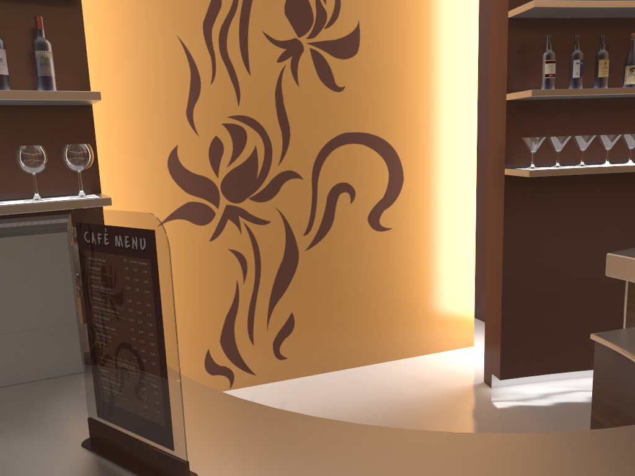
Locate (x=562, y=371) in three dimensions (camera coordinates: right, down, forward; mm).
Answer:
(1558, 849, 3493)

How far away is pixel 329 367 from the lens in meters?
3.87

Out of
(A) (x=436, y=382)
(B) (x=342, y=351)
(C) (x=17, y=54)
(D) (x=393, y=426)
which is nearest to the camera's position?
(C) (x=17, y=54)

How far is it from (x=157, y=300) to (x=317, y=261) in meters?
2.92

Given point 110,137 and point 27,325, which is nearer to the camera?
point 27,325

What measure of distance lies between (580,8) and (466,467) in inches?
110

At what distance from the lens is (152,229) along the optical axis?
78 cm

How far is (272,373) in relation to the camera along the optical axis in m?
3.73

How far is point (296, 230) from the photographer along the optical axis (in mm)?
3630

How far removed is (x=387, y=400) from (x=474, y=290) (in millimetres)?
1228

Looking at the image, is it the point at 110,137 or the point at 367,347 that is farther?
the point at 367,347

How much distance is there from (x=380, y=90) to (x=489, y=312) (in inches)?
63.7

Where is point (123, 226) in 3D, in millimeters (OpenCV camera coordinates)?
(-290, -17, 820)

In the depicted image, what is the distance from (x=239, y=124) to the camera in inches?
134

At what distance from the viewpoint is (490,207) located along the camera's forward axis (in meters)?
3.39

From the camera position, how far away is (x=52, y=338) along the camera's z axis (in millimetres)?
1231

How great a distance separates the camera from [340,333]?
3853mm

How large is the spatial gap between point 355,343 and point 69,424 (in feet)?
9.82

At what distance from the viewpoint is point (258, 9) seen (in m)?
3.33

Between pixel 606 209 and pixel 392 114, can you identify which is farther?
pixel 392 114

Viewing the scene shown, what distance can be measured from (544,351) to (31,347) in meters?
3.07

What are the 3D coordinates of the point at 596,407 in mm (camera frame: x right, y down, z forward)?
(1108, 673, 2181)

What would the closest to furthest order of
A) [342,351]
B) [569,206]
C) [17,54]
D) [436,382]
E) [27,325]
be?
[27,325]
[17,54]
[569,206]
[436,382]
[342,351]
